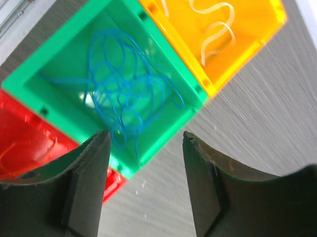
Centering the tool tip on the green bin seen at x=155, y=37 calls for a sideways translation of 0.8 cm to the right.
Relative to my fingers, the orange-yellow bin seen at x=268, y=3 is on my right.
The green bin seen at x=155, y=37 lies ahead of the gripper tips, along the gripper axis, by 8.0 cm.
Measured from the camera, the orange-yellow bin seen at x=268, y=3 is 24.2 cm away.
